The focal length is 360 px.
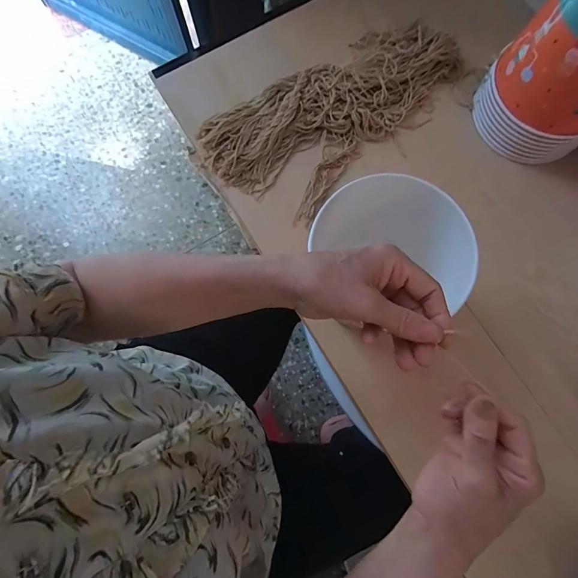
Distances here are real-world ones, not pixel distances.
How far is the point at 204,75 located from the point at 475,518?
0.671 m

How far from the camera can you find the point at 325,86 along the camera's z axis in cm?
52.1

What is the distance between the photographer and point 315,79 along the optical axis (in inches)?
20.51

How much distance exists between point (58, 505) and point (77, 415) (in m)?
0.050

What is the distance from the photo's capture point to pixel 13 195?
4.033ft

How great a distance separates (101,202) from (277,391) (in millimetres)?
865

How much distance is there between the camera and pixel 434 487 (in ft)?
0.975

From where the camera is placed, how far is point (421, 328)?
27.6cm

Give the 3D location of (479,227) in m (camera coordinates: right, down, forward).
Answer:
(0.281, -0.091, 0.527)

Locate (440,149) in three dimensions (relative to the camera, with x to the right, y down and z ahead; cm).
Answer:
(22.6, -20.8, 53.3)

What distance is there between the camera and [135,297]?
318 millimetres

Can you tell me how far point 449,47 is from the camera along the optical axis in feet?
1.776

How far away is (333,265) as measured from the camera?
0.274 m

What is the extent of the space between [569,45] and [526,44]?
5.7 centimetres

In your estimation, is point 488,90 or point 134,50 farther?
point 134,50

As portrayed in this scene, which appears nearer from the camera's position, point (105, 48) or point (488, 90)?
point (488, 90)

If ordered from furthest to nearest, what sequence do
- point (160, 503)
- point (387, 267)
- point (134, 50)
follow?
point (134, 50), point (387, 267), point (160, 503)

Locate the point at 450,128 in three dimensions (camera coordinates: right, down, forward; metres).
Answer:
(0.245, -0.243, 0.541)

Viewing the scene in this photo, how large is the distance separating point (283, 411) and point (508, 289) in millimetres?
740

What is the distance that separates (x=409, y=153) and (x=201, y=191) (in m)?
0.847

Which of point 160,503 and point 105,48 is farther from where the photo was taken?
point 105,48

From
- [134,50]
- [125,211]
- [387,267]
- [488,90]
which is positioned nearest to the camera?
[387,267]

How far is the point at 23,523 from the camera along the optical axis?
0.576ft
